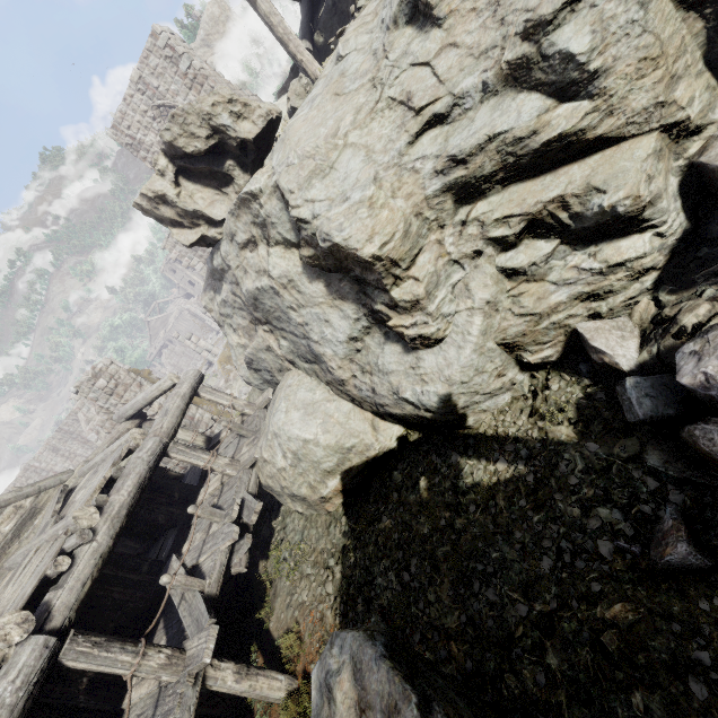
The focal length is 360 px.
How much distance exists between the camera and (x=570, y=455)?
16.2ft

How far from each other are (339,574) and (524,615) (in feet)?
13.0

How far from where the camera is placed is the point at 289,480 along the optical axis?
849 cm

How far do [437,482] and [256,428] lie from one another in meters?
6.25

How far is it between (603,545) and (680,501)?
0.92m

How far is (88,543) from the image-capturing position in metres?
6.41

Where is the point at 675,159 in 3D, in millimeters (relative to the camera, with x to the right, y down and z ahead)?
(3766, -2371, 4308)

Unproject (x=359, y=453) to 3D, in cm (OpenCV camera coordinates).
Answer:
(1, 196, 752)

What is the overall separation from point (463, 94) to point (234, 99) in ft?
15.1

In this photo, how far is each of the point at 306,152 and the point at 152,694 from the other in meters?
9.27

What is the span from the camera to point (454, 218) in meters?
5.23

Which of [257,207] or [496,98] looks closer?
[496,98]

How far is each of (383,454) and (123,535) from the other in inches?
361

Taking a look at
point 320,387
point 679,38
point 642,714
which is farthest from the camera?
point 320,387

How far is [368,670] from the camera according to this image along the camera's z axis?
2.80 metres

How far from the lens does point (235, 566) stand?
770cm

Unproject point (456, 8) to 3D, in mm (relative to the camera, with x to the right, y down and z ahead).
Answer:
(1238, -4448, 4585)

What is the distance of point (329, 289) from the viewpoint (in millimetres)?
6748

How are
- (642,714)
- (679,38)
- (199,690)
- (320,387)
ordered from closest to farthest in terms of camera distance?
(642,714) < (679,38) < (199,690) < (320,387)

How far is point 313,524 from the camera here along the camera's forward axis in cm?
888

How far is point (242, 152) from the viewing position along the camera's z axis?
7498 millimetres

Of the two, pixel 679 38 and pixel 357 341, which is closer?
pixel 679 38

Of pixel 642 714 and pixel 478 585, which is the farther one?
pixel 478 585
